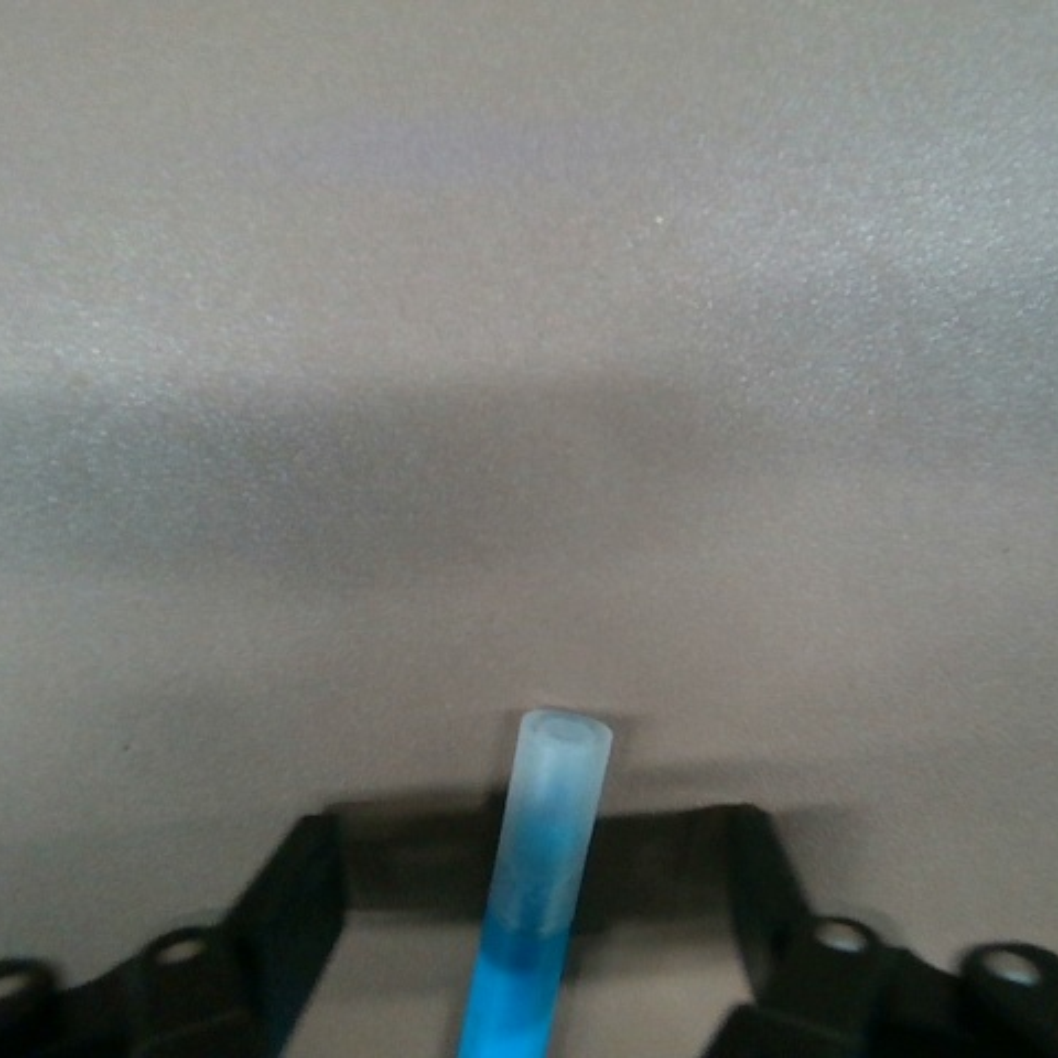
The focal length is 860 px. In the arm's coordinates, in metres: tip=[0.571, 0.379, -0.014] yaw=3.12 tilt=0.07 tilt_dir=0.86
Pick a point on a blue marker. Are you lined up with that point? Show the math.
Blue marker: pixel (565, 748)
Where the gripper would land: (535, 842)
Gap right in the picture ≈ 0.007 m
Gap up in the picture ≈ 0.027 m
Picture right, in the arm's axes = (cos(yaw), sin(yaw)) = (cos(3.12), sin(3.12)) = (-1.000, 0.022)
Picture up, in the arm's axes = (-sin(yaw), cos(yaw)) = (-0.022, -1.000)
Move = gap right × picture right + gap up × picture up = 0.007 × (-1.000, 0.022) + 0.027 × (-0.022, -1.000) = (-0.008, -0.027) m
Goal = tip + move = (0.571, 0.379) + (-0.008, -0.027) = (0.563, 0.352) m
Distance to move = √((-0.008)² + (-0.027)²) = 0.028 m
Lined up (within 0.02 m)? 0.028 ≥ 0.02, so no
